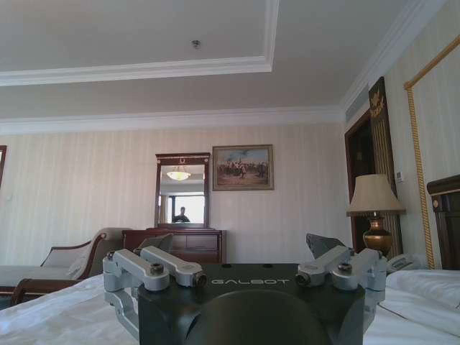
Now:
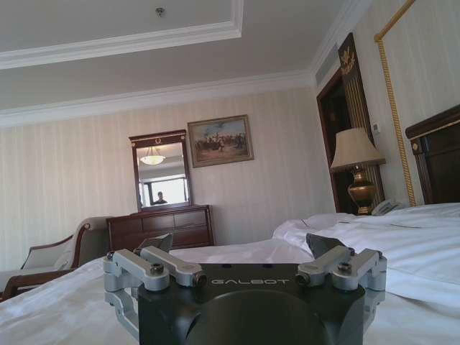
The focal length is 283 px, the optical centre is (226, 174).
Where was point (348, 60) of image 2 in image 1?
[377, 102]
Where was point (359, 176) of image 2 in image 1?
[375, 224]
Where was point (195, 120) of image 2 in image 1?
[221, 144]
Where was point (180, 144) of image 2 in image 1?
[202, 166]
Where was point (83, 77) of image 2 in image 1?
[121, 96]
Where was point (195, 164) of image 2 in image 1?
[215, 187]
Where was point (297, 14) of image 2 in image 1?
[329, 55]
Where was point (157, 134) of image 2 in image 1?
[182, 154]
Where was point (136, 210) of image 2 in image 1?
[152, 226]
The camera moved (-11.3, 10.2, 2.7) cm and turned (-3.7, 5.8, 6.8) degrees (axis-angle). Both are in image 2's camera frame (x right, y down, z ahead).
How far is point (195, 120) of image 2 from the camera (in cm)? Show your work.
In image 1: (221, 144)
Lens distortion: small
Corrected for the turn = (221, 144) rotated by (3.7, -5.8, -6.8) degrees = (187, 128)
Shift in x = 187 - 195 = -8 px, too small to triangulate
Depth ≈ 369.8 cm
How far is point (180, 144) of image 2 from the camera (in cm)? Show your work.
In image 1: (202, 166)
Lens distortion: small
Corrected for the turn = (202, 166) rotated by (3.7, -5.8, -6.8) degrees = (171, 152)
Shift in x = 171 - 180 = -9 px, too small to triangulate
Depth ≈ 362.1 cm
